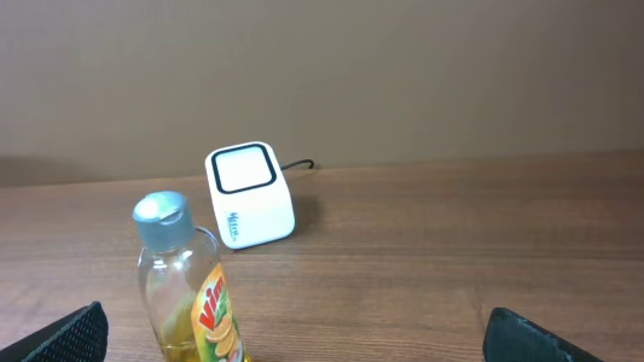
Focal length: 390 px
* **the spot at column 593, row 237-the spot at column 279, row 147 closer to camera:** the spot at column 593, row 237
* **d(the spot at column 178, row 29, the spot at column 413, row 361):** 0.532 m
* **the spot at column 128, row 45 z distance from camera:** 0.585 m
